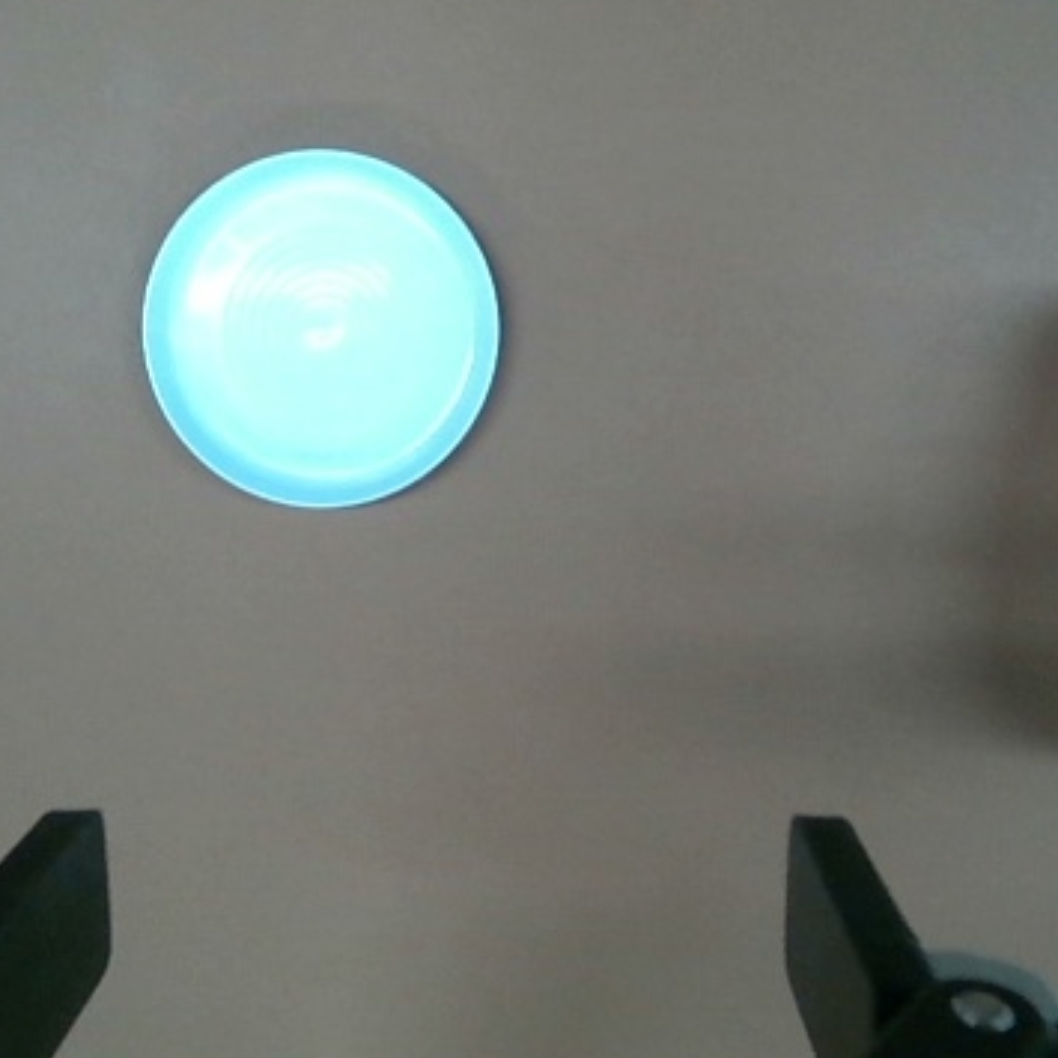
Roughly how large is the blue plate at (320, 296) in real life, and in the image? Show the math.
Physical size ≈ 18.5 cm
Opposite edges: (321, 150), (321, 505)
Size in pixels = 505 - 150 = 355 px
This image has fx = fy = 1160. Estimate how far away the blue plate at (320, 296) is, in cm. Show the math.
Distance from the camera = focal length × physical size / size in pixels = 1160 × 18.5 / 355 = 60.5 cm
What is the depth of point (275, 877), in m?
0.635
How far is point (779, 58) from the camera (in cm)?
61.1
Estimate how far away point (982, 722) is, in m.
0.633
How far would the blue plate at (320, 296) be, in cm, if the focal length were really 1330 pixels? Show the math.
Distance from the camera = focal length × physical size / size in pixels = 1330 × 18.5 / 355 = 69.3 cm
